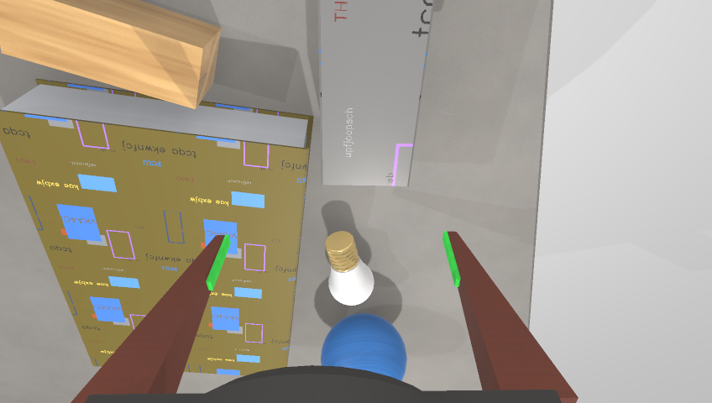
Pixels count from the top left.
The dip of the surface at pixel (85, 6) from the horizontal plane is 89°.
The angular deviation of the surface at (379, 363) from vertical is 37°.
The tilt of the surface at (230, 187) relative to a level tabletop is 0°.
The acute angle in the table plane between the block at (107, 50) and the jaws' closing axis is 20°.
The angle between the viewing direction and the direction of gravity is 37°.
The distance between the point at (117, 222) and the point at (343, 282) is 0.119 meters.
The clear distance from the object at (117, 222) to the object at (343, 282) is 0.014 meters.
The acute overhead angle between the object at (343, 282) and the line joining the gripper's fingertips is 80°.
